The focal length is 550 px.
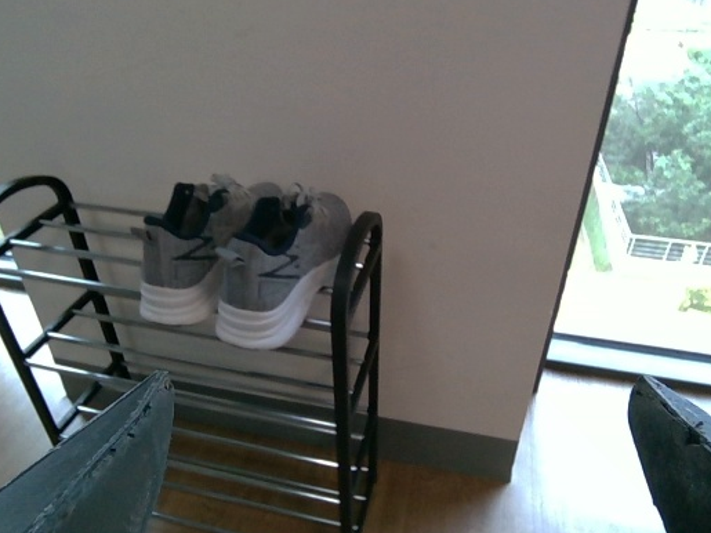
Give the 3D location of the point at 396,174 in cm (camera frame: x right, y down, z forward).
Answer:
(4.5, -9.8, 59.0)

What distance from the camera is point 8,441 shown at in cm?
114.9

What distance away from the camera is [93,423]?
0.271ft

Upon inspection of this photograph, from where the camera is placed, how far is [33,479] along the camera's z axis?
70 mm

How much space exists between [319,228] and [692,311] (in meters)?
1.07

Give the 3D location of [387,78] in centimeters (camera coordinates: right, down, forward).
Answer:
(3.1, -18.5, 54.0)

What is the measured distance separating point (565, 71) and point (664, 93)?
59.5cm

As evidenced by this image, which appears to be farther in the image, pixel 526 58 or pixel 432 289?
pixel 432 289

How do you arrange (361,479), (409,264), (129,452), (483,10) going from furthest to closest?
(361,479), (409,264), (483,10), (129,452)

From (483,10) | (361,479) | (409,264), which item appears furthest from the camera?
(361,479)

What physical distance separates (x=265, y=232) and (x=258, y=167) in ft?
0.50

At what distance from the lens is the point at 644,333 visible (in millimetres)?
1264

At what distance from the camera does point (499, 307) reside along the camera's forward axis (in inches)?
26.00

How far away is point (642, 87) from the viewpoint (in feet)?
3.20

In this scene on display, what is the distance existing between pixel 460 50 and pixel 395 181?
5.82 inches

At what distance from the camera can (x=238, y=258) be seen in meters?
0.48

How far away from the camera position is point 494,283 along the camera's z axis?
2.107 ft

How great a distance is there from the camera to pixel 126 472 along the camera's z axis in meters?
0.08

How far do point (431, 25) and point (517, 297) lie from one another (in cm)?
31.8

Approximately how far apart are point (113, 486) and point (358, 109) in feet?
1.71

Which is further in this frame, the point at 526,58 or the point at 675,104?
the point at 675,104

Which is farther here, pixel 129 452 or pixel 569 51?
pixel 569 51

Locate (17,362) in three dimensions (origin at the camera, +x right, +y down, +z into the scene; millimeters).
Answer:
(-486, 138, 785)
